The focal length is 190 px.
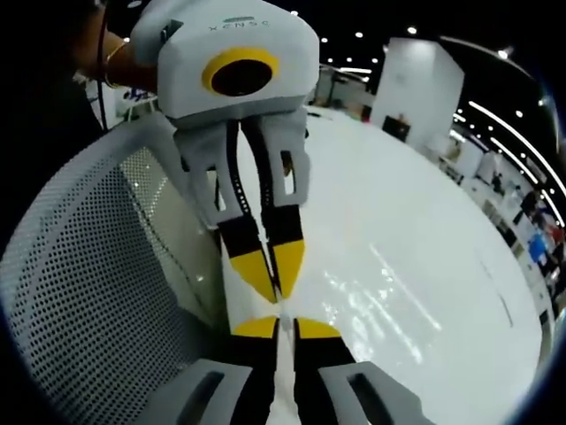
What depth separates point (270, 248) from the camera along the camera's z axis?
12.1cm

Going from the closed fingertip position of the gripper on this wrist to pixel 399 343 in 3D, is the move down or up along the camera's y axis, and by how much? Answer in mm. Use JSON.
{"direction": "down", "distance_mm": 76}

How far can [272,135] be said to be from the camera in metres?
0.100

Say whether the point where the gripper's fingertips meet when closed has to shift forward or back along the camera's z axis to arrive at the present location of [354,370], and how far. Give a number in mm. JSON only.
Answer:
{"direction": "back", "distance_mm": 78}

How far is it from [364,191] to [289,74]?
1.151ft

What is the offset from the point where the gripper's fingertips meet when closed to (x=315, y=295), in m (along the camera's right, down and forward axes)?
(0.023, 0.019, 0.061)

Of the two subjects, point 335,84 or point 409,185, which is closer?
point 409,185

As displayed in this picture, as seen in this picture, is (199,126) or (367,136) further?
(367,136)

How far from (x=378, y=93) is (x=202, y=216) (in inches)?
125.61

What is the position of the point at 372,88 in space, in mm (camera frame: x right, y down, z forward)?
(1451, -2246, 2174)

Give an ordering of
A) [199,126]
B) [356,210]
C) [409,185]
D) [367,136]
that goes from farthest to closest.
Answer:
[367,136], [409,185], [356,210], [199,126]

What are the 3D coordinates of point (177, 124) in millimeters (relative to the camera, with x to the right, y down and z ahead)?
(-56, -54, 77)

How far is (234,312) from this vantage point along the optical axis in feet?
0.532

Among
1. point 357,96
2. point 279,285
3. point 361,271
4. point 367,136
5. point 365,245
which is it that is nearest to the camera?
point 279,285

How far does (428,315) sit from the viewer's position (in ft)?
0.571

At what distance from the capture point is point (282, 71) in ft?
0.200

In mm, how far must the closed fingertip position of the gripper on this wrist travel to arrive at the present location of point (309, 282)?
75

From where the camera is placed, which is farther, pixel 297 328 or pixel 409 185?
pixel 409 185

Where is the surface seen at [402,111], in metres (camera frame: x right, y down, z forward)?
(1.638, -1.581, 1.823)

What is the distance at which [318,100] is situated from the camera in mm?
4240

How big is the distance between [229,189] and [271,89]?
61 millimetres

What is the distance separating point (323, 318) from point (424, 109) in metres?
2.802

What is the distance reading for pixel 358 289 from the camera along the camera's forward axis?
20.0cm

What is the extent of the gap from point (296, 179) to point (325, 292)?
136 mm

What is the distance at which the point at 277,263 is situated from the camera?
0.121 metres

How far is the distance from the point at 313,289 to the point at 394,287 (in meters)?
0.115

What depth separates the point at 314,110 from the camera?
47.65 inches
